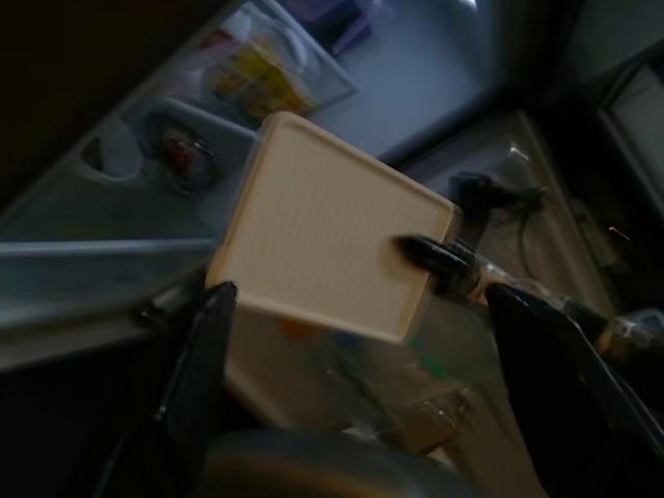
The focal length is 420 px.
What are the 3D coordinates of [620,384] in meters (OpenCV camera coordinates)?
(0.049, 0.023, 0.072)

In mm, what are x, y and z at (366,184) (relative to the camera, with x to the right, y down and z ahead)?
(28, -58, 385)

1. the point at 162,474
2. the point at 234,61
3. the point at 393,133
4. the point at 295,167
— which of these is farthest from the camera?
the point at 393,133

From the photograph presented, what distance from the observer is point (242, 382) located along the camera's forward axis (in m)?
1.125

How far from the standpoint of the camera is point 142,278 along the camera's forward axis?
0.996m

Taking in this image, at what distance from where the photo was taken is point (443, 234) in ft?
1.459

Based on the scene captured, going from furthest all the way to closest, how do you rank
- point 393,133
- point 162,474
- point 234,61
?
point 393,133 > point 234,61 > point 162,474

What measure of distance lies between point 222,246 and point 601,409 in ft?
0.983

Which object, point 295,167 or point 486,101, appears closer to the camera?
point 295,167

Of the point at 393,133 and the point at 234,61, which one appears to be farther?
the point at 393,133

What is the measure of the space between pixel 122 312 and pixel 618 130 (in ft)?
3.851

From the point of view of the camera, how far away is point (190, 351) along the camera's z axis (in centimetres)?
7.8

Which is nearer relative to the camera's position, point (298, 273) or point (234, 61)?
point (298, 273)

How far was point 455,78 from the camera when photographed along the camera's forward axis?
80.8 centimetres

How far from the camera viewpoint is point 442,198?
43.3 cm

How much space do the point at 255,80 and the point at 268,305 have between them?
1.436 ft

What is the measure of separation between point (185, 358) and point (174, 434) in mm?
13

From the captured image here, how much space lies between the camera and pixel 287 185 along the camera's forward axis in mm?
347

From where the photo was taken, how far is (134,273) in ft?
3.072

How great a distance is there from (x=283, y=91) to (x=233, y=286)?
66.2 centimetres

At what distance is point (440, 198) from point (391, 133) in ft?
1.492

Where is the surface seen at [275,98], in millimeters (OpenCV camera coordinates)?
(-102, -253, 714)

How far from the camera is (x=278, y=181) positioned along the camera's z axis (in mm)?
341
